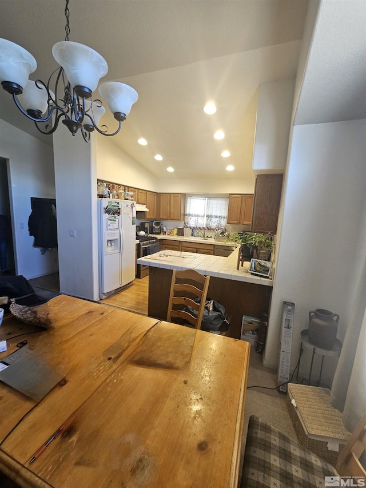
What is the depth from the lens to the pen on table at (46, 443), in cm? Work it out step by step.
Edge pixels: (65, 425), (29, 463)
Real size across the line of sight ≈ 17.1 cm
Apparent size = √((65 − 29)² + (463 − 425)²) = 52 px
Focal length ≈ 200 px
Depth = focal length × real size / apparent size = 200 × 17.1 / 52 = 65.8 cm
